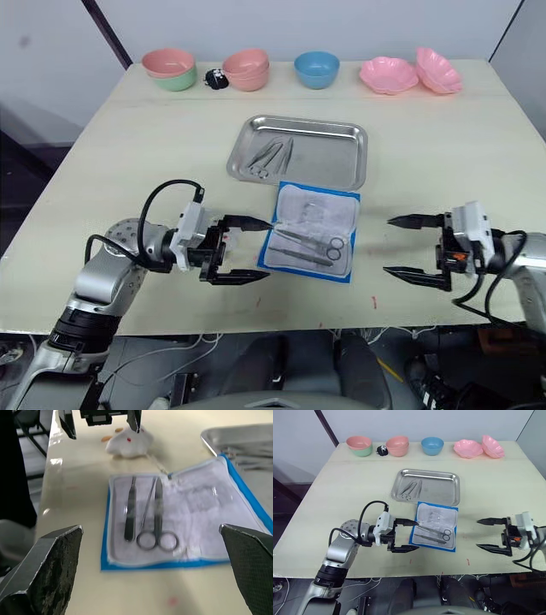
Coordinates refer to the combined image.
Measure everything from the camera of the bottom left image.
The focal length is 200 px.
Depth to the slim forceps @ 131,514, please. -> The slim forceps @ 131,514 sits 249 mm from the camera.
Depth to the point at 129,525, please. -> The point at 129,525 sits 235 mm from the camera.
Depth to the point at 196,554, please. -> The point at 196,554 sits 203 mm from the camera.
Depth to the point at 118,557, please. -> The point at 118,557 sits 203 mm from the camera.
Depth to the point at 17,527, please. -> The point at 17,527 sits 420 mm from the camera.
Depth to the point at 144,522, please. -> The point at 144,522 sits 238 mm from the camera.
